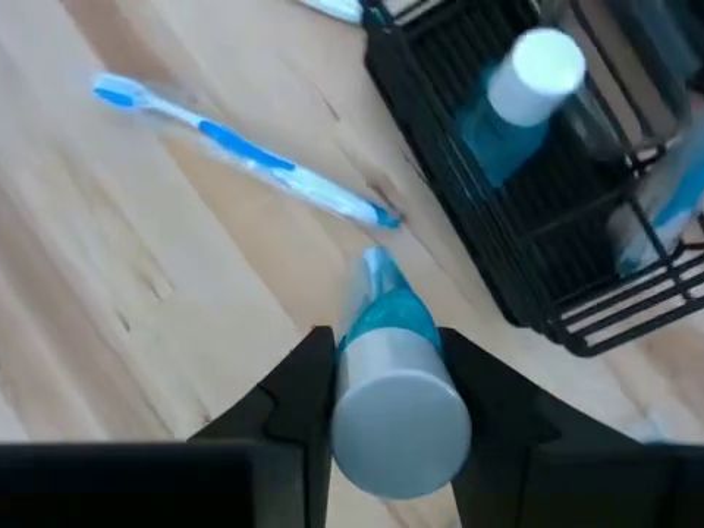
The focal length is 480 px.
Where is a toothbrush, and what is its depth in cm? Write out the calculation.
Pixel: (128, 96)
Opposite edges: (95, 79), (395, 227)
Apparent size = √((395 - 95)² + (227 - 79)²) = 335 px
Real size ≈ 18.0 cm
Distance = focal length × real size / apparent size = 480 × 18.0 / 335 = 25.8 cm
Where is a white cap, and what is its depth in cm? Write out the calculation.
Pixel: (541, 71)
Opposite edges: (511, 52), (561, 102)
Apparent size = √((561 - 511)² + (102 - 52)²) = 71 px
Real size ≈ 2.1 cm
Distance = focal length × real size / apparent size = 480 × 2.1 / 71 = 14.2 cm
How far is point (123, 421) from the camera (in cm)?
27.4
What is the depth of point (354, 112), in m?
0.25
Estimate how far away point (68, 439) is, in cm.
28.0
